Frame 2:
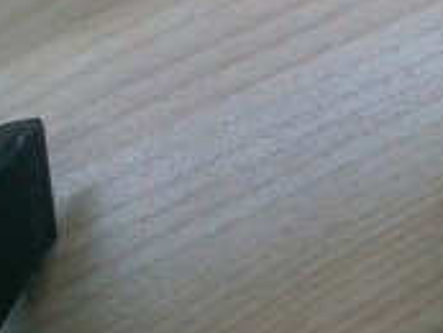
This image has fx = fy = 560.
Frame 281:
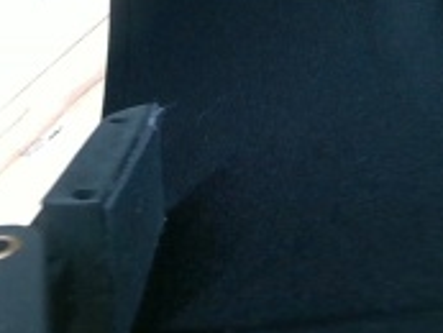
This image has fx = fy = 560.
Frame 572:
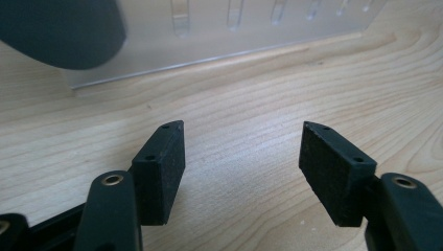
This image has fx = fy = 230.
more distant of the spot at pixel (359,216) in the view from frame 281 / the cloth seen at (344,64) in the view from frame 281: the cloth seen at (344,64) in the view from frame 281
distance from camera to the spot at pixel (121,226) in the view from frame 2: 137 mm
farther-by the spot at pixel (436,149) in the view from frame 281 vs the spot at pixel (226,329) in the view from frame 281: 28 mm
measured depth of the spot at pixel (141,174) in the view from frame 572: 74 mm
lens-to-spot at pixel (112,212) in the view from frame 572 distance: 55 mm
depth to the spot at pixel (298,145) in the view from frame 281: 137 mm
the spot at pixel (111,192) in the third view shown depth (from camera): 63 mm
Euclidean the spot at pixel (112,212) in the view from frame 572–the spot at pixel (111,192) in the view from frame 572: 9 mm
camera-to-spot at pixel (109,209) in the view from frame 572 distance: 57 mm
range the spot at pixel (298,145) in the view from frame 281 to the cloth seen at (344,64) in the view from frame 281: 36 mm
